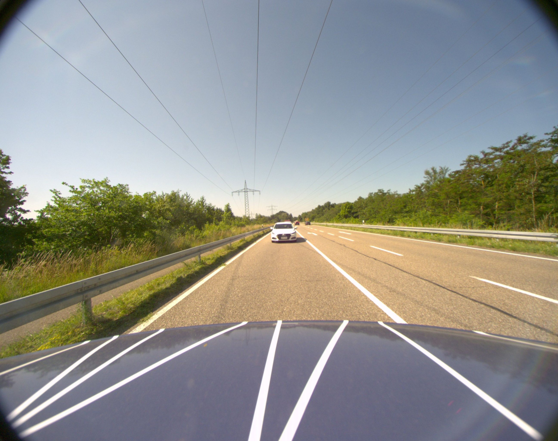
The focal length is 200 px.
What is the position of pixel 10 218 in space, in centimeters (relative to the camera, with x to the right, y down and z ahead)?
(-1076, -15, 783)

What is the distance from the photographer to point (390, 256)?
8288 mm

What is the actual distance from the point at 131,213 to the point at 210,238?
777cm

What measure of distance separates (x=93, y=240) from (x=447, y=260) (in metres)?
17.8

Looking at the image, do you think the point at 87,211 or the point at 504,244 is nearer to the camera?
the point at 504,244

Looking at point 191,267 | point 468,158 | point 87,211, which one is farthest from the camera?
point 468,158

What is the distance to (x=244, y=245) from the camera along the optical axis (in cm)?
1322

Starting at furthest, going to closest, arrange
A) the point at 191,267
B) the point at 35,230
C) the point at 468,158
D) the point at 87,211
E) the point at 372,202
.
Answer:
1. the point at 372,202
2. the point at 468,158
3. the point at 87,211
4. the point at 35,230
5. the point at 191,267

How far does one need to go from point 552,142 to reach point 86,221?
99.6 feet

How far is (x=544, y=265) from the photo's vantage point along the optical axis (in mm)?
6140

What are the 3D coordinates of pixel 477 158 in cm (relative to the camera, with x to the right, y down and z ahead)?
(1950, -633, 1933)

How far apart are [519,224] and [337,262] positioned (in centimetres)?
1980

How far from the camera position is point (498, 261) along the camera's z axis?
6901 mm

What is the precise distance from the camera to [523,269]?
5799 millimetres

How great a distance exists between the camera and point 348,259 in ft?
26.0

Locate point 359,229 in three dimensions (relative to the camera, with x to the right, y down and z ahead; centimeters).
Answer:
(1009, 89, 2504)

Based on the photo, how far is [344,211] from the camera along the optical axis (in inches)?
2051

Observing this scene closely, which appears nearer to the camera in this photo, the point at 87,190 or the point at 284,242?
the point at 87,190

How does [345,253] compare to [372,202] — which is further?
[372,202]

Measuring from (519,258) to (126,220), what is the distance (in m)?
17.2

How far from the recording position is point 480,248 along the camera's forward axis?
29.9ft

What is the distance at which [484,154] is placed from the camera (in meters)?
19.8

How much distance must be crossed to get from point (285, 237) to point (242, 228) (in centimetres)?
1616
